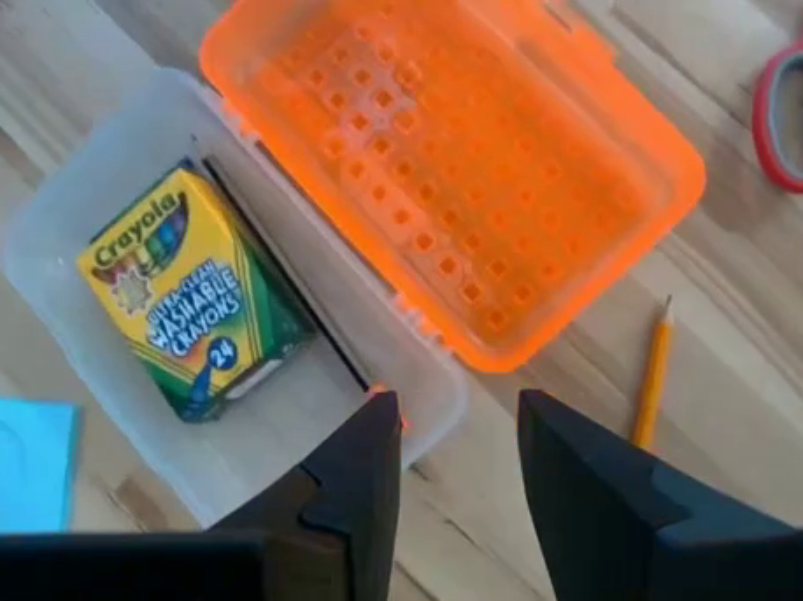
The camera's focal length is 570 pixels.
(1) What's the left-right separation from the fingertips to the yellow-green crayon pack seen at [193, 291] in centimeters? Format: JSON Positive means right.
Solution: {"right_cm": -11.2}
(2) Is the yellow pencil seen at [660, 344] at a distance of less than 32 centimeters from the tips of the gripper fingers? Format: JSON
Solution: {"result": true}
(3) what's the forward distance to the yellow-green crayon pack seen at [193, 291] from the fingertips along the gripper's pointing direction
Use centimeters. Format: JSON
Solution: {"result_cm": 15.2}
